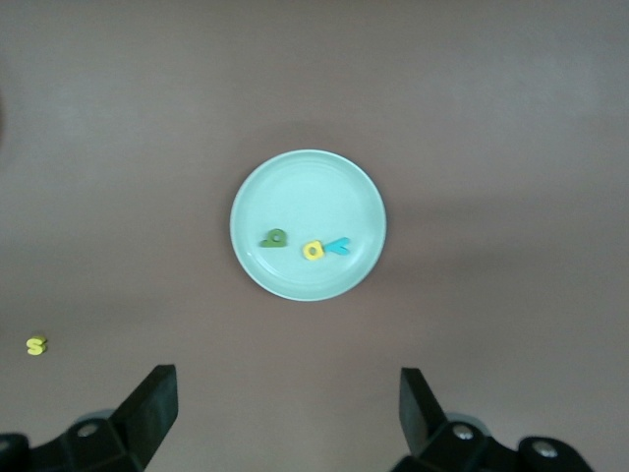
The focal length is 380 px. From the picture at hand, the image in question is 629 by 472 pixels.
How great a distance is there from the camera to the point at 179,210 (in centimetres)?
49.6

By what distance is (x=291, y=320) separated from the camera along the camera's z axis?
0.541 m

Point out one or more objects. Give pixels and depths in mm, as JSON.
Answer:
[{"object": "green plate", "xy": [296, 192], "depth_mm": 498}]

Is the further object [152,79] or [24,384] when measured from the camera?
[24,384]

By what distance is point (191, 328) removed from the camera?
53.4 cm

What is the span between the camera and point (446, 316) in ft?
1.823

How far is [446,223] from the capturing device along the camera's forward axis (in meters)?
0.525

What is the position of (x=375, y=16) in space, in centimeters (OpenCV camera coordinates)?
(7.2, -27.1, 46.1)

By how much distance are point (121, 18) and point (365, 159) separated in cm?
33.7

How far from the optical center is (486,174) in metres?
0.514

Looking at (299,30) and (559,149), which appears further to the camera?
(559,149)

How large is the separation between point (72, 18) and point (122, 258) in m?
0.292

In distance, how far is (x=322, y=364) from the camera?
56.0 cm

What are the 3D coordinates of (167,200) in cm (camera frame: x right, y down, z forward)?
(-19.4, -4.9, 49.2)

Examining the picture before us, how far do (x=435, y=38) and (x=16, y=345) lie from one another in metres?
0.693

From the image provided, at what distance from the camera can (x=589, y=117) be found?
0.506 m

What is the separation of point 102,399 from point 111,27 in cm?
50.1

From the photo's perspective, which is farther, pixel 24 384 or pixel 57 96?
pixel 24 384
